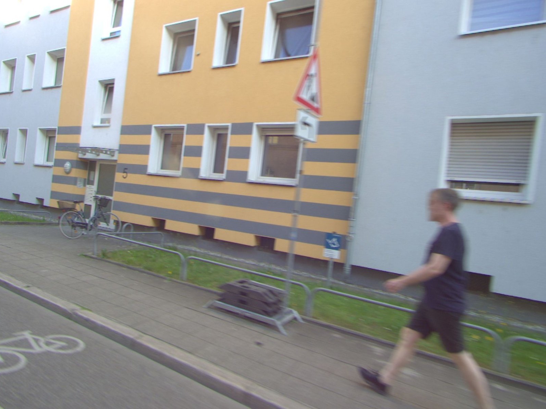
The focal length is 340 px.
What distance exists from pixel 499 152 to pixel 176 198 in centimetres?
710

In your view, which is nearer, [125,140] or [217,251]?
[217,251]

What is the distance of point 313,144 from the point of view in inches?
172

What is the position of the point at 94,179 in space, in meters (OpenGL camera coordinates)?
(-6.08, 0.82, -11.12)

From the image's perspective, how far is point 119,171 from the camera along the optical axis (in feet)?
32.8

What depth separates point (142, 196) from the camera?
9.55 m

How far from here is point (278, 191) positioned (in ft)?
25.0

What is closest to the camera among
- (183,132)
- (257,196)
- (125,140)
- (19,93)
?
(257,196)

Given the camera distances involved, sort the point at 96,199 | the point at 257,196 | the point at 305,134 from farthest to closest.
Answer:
the point at 96,199
the point at 257,196
the point at 305,134

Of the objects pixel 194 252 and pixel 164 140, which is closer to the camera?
pixel 194 252

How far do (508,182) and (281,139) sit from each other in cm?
452

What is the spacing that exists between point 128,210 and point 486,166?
876 cm

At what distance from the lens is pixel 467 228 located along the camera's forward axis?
105 inches

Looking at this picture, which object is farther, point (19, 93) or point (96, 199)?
point (19, 93)

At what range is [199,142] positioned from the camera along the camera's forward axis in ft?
28.5

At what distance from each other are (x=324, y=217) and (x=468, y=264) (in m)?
4.54

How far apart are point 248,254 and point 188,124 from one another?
12.1ft

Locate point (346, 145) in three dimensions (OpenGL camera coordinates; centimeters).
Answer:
(148, 115, -701)

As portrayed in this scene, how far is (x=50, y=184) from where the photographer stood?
11622 mm

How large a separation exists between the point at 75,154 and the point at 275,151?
707cm

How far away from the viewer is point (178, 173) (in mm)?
9430

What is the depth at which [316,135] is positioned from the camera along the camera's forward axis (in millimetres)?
4296

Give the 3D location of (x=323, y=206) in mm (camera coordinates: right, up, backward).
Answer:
(1041, -32, -7116)
